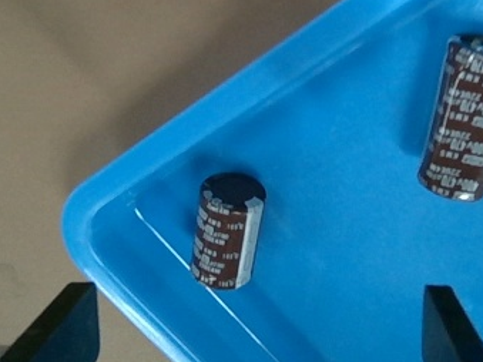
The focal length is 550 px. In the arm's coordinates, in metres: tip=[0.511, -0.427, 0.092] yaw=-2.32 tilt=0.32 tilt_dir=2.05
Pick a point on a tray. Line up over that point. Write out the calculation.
Tray: pixel (332, 143)
Going straight down, the gripper lands at: (295, 161)
Gap right in the image ≈ 0.017 m
Gap up in the image ≈ 0.009 m
Image right, in the arm's axes = (cos(yaw), sin(yaw)) = (cos(-2.32), sin(-2.32)) = (-0.681, -0.732)
Image up, in the arm's axes = (-sin(yaw), cos(yaw)) = (0.732, -0.681)
Move = gap right × image right + gap up × image up = 0.017 × (-0.681, -0.732) + 0.009 × (0.732, -0.681) = (-0.005, -0.019) m
New position = tip + move = (0.511, -0.427) + (-0.005, -0.019) = (0.506, -0.446) m
Distance to move = √((-0.005)² + (-0.019)²) = 0.01965 m
Lined up before moving (within 0.02 m)? 0.01965 < 0.02, so yes
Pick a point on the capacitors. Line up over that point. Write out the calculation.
Capacitors: pixel (227, 230)
Going straight down, the gripper lands at: (295, 161)
Gap right in the image ≈ -0.026 m
Gap up in the image ≈ -0.019 m
Image right, in the arm's axes = (cos(yaw), sin(yaw)) = (cos(-2.32), sin(-2.32)) = (-0.681, -0.732)
Image up, in the arm's axes = (-sin(yaw), cos(yaw)) = (0.732, -0.681)
Move = gap right × image right + gap up × image up = -0.026 × (-0.681, -0.732) + (-0.019) × (0.732, -0.681) = (0.004, 0.032) m
New position = tip + move = (0.511, -0.427) + (0.004, 0.032) = (0.515, -0.395) m
Distance to move = √(0.004² + 0.032²) = 0.032 m
Lined up before moving (within 0.02 m)? 0.032 ≥ 0.02, so no
